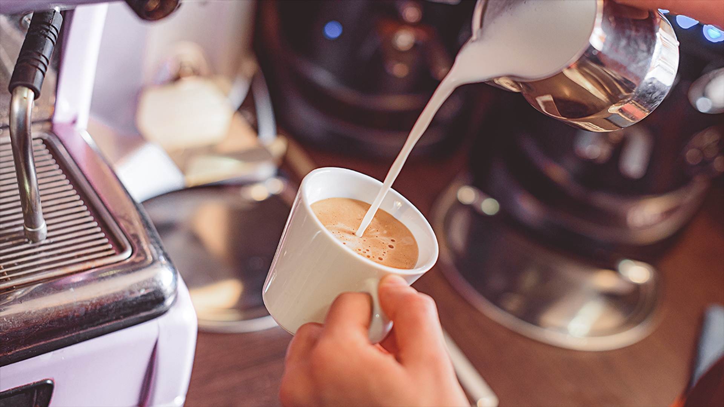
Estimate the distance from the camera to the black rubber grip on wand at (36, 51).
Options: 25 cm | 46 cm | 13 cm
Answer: 46 cm
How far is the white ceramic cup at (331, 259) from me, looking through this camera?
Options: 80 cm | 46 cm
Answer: 46 cm
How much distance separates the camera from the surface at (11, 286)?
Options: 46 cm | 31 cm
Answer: 46 cm
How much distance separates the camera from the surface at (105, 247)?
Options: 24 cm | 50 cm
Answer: 50 cm
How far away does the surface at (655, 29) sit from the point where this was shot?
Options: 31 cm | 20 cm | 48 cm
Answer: 48 cm
